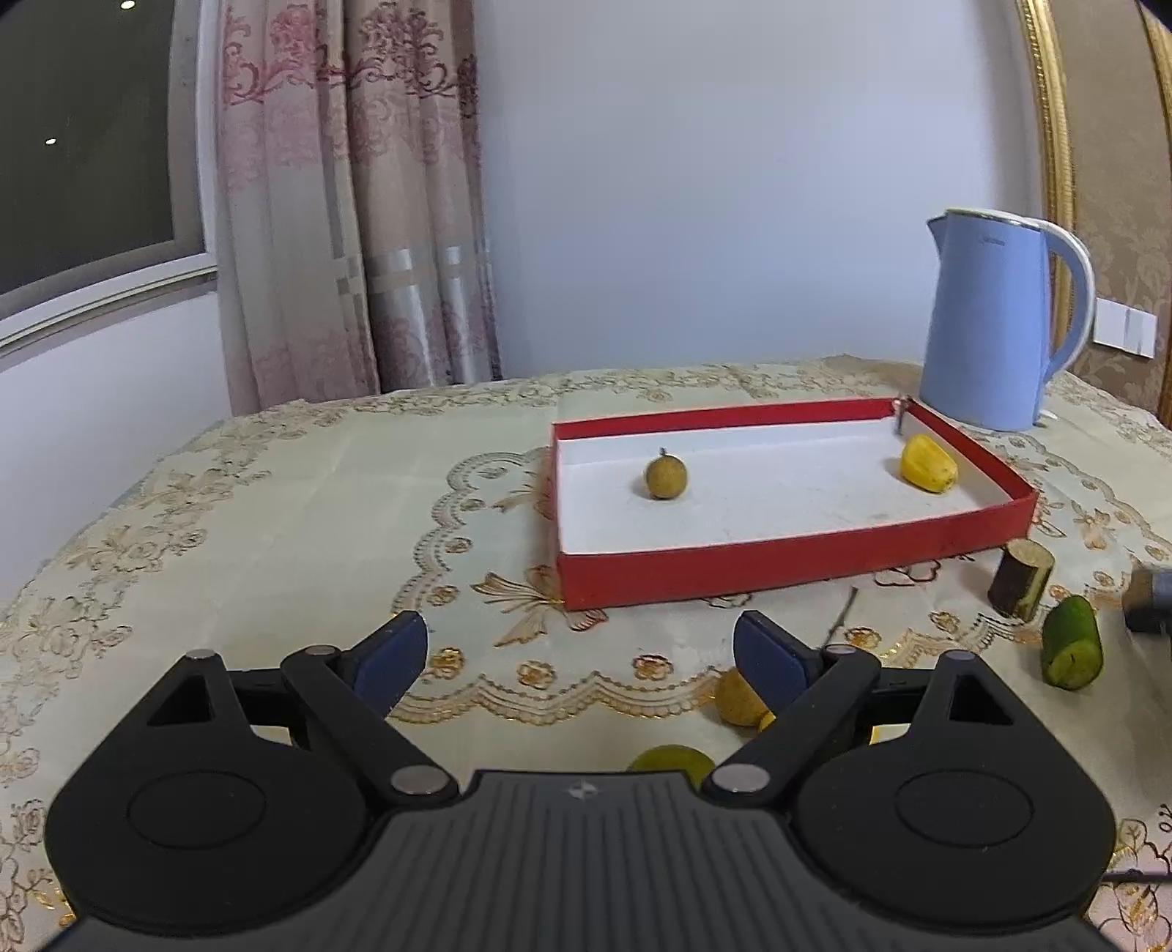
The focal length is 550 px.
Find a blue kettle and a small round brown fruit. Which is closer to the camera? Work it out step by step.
Blue kettle: pixel (997, 323), depth: about 42.6 cm
Small round brown fruit: pixel (665, 477), depth: about 35.9 cm
Comparison: 35.9 < 42.6
Closer to the camera: small round brown fruit
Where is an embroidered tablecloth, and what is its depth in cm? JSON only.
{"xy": [294, 528], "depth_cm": 37.0}
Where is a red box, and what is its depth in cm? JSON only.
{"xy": [792, 568], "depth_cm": 27.0}
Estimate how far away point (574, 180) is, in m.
1.137
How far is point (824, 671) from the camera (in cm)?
9.4
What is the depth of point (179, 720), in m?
0.070
